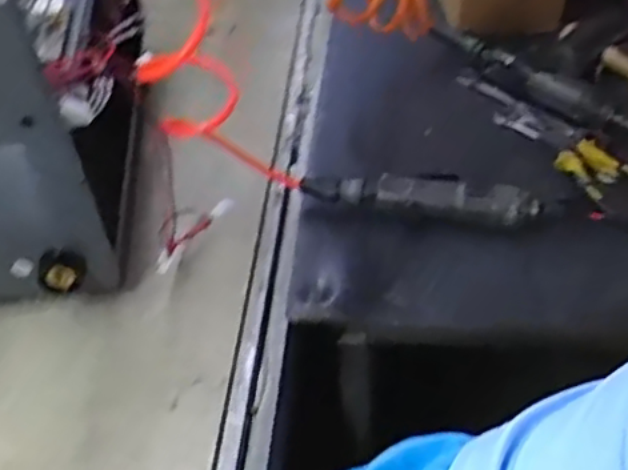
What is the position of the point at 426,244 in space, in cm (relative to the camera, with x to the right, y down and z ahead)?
(10.4, 0.9, 72.2)

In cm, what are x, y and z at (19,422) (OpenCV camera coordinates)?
(-23.6, 15.1, 63.5)

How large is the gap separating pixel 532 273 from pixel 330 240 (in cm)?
19.5

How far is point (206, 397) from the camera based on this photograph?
2.162 feet

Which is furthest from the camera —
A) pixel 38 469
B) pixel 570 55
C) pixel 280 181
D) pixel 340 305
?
pixel 570 55

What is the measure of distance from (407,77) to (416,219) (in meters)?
0.21

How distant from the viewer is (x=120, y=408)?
64.7cm

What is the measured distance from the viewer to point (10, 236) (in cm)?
65.6

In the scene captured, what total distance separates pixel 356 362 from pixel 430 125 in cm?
27.9

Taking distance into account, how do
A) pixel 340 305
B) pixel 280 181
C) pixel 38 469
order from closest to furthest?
1. pixel 38 469
2. pixel 340 305
3. pixel 280 181

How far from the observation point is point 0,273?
26.92 inches

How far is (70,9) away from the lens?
2.192 feet

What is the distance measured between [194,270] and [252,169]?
0.381 feet

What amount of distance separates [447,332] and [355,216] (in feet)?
0.48

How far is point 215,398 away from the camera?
65.8 cm

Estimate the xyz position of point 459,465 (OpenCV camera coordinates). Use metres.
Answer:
(0.067, 0.106, 0.354)

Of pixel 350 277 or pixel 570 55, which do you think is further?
pixel 570 55

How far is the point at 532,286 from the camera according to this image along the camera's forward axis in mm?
690

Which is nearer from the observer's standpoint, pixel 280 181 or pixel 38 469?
pixel 38 469

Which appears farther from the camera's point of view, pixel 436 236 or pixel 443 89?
pixel 443 89

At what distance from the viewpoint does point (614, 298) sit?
0.69m

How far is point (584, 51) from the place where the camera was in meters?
0.87

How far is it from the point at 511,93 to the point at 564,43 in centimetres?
8.2
